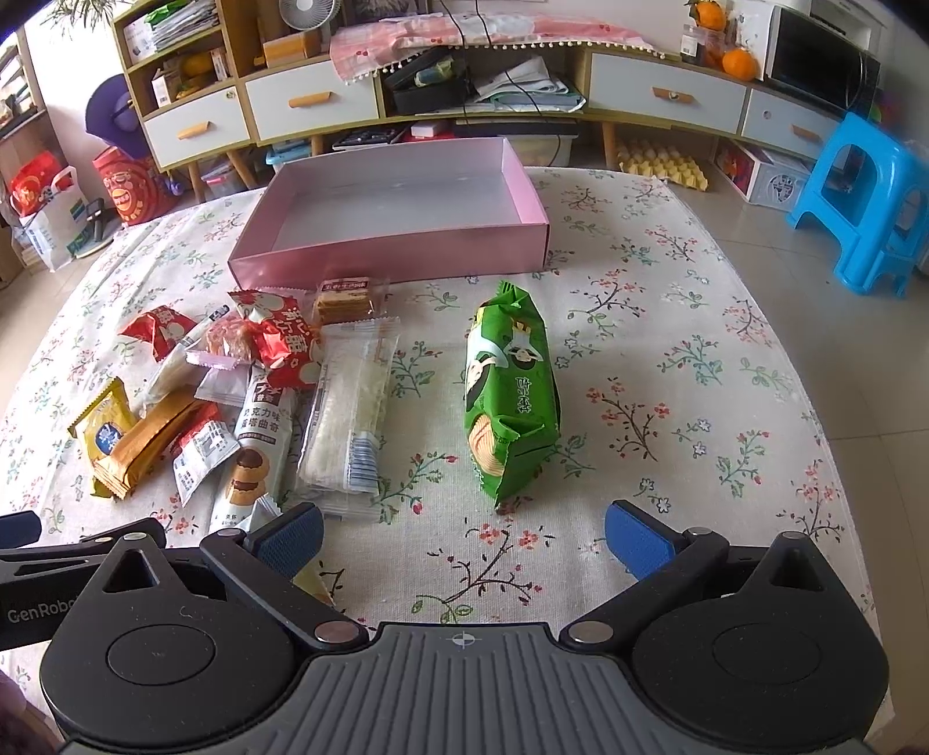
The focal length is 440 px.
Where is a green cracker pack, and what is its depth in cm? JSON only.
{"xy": [511, 401], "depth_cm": 20.1}
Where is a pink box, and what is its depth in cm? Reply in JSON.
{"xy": [407, 247], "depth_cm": 30.2}
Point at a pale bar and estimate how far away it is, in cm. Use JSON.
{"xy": [355, 406], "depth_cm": 23.7}
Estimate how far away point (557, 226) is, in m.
0.376
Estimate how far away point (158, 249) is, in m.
0.405
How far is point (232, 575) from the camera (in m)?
0.069
